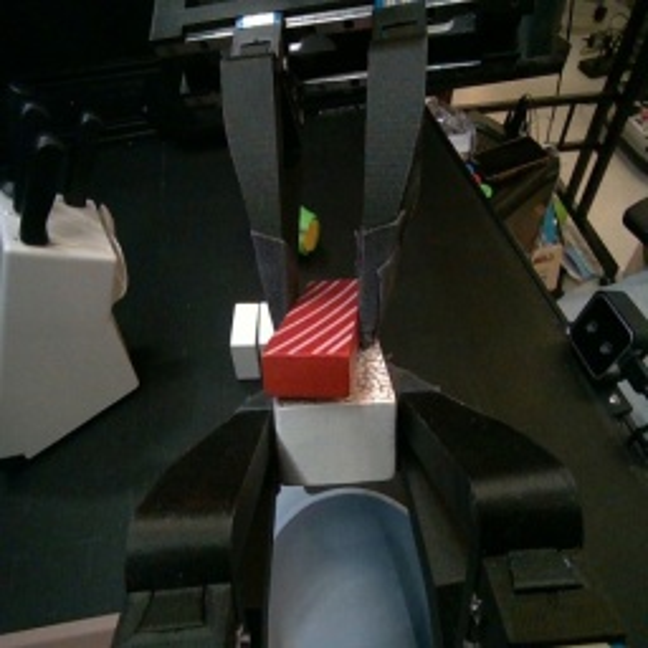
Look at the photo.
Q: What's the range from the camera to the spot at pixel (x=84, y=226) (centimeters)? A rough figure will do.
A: 29 cm
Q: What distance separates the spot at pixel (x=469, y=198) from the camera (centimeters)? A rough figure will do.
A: 51 cm
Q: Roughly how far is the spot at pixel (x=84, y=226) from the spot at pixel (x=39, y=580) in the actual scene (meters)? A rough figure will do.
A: 0.19 m
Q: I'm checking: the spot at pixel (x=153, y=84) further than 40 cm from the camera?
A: Yes
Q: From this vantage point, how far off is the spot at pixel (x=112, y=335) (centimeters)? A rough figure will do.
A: 31 cm
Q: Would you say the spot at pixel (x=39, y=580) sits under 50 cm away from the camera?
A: Yes
